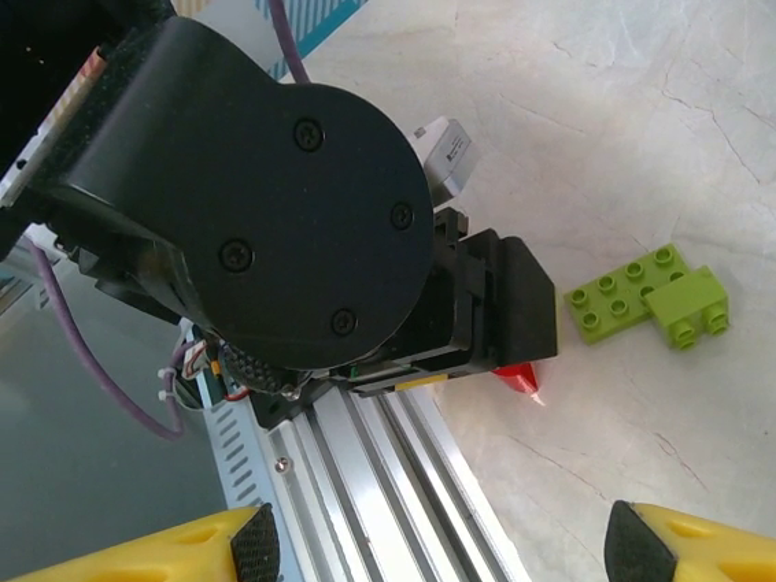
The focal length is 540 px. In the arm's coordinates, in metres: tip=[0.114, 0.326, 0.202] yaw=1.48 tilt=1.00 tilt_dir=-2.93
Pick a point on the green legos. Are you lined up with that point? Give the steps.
Green legos: at (645, 295)
Where the gripper would land if it went straight down: (615, 576)
Offset right in the image ≈ 0.038 m
Offset up in the image ≈ 0.134 m
Image right, in the arm's axes = (cos(yaw), sin(yaw)) = (cos(1.48), sin(1.48)) = (0.091, 0.996)
Image up, in the arm's axes = (-sin(yaw), cos(yaw)) = (-0.996, 0.091)
Move = offset right × image right + offset up × image up = 0.038 × (0.091, 0.996) + 0.134 × (-0.996, 0.091) = (-0.130, 0.050) m
New position = tip + move = (0.114, 0.326) + (-0.130, 0.050) = (-0.016, 0.376) m
Length of the move = √((-0.130)² + 0.050²) = 0.139 m
Lined up (within 0.02 m)? 0.139 ≥ 0.02, so no
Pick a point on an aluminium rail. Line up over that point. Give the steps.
Aluminium rail: at (398, 507)
Where the gripper would land if it went straight down: (615, 576)
Offset right in the image ≈ -0.116 m
Offset up in the image ≈ 0.040 m
Image right, in the arm's axes = (cos(yaw), sin(yaw)) = (cos(1.48), sin(1.48)) = (0.091, 0.996)
Image up, in the arm's axes = (-sin(yaw), cos(yaw)) = (-0.996, 0.091)
Move = offset right × image right + offset up × image up = -0.116 × (0.091, 0.996) + 0.040 × (-0.996, 0.091) = (-0.050, -0.112) m
New position = tip + move = (0.114, 0.326) + (-0.050, -0.112) = (0.064, 0.214) m
Length of the move = √((-0.050)² + (-0.112)²) = 0.123 m
Lined up already (within 0.02 m)? 0.123 ≥ 0.02, so no
